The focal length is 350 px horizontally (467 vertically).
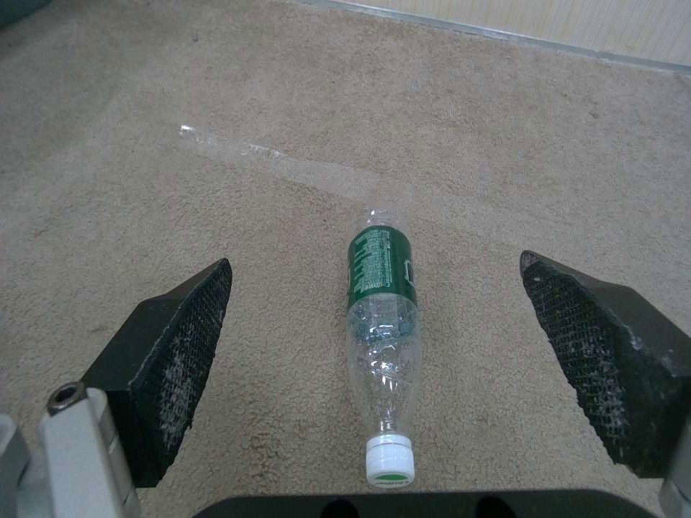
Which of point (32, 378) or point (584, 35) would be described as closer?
point (32, 378)

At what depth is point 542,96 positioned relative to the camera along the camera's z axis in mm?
516

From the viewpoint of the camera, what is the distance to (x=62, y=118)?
418mm

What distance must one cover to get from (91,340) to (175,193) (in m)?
0.13

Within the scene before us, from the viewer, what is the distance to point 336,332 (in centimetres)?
28.7

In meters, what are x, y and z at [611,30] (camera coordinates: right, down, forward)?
(0.474, -0.314, 0.634)

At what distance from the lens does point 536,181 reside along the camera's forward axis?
40.5 centimetres

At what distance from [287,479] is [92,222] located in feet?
0.87

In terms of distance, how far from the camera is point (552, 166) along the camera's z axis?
0.42m

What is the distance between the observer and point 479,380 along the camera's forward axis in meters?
0.27

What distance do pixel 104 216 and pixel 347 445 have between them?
0.933ft

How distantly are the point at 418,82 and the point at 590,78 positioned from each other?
0.950 ft

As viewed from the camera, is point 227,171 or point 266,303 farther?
point 227,171

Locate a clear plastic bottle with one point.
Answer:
[380,316]

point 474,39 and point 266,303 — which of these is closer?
point 266,303

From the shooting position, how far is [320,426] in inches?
9.74

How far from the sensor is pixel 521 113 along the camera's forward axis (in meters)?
0.48

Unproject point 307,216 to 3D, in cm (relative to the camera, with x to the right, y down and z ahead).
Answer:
(-4.1, -3.3, 35.2)
